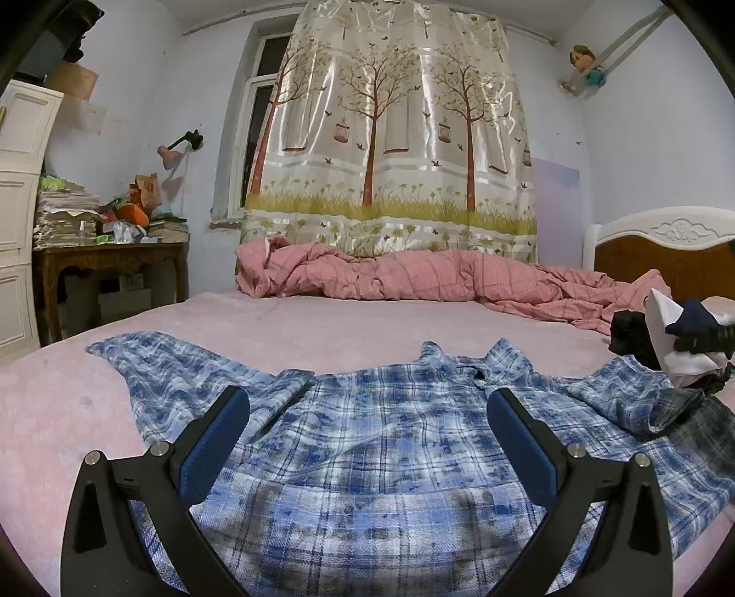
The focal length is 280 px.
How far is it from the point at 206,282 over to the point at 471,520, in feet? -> 5.4
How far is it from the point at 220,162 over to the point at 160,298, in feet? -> 2.9
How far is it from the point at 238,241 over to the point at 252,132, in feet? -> 2.5
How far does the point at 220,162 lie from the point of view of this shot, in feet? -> 4.5
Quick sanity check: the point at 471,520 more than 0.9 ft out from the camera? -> No.
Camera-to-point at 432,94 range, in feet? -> 3.7
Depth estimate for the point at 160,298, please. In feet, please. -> 4.4
